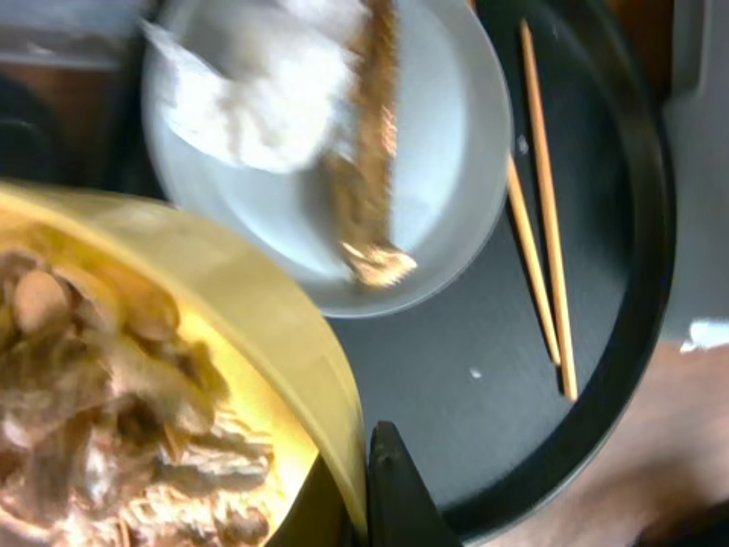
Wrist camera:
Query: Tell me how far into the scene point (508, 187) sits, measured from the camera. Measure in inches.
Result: 12.0 inches
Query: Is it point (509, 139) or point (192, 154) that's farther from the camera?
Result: Point (509, 139)
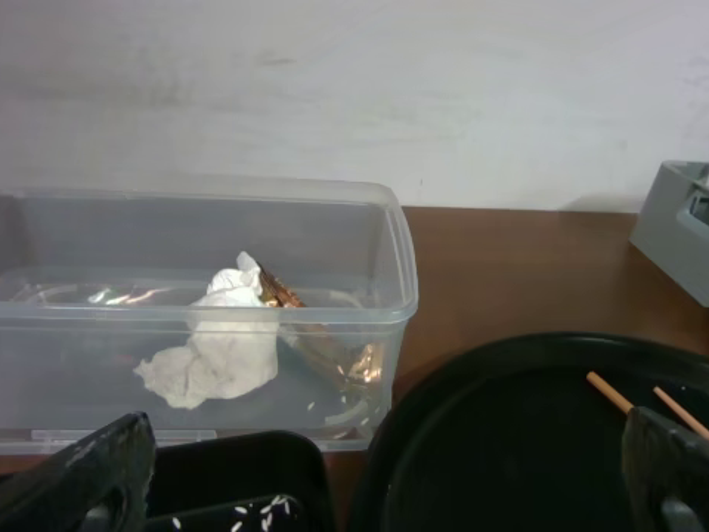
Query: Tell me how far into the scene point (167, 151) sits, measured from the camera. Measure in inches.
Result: 22.9 inches
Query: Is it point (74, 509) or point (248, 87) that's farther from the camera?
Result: Point (248, 87)
